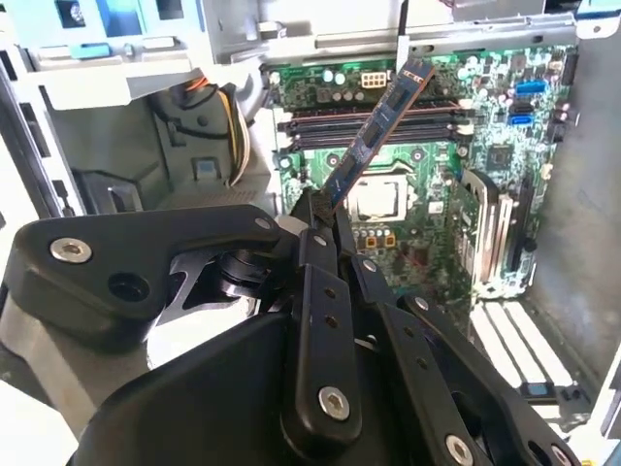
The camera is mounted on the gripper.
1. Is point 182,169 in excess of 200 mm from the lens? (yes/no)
yes
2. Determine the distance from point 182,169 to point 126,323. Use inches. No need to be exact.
I get 13 in.
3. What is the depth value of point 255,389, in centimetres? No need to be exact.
Looks like 7 cm.
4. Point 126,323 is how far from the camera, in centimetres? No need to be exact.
Looks like 6 cm.
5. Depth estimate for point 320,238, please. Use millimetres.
129 mm from the camera.
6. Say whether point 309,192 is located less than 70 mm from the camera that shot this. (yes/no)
no
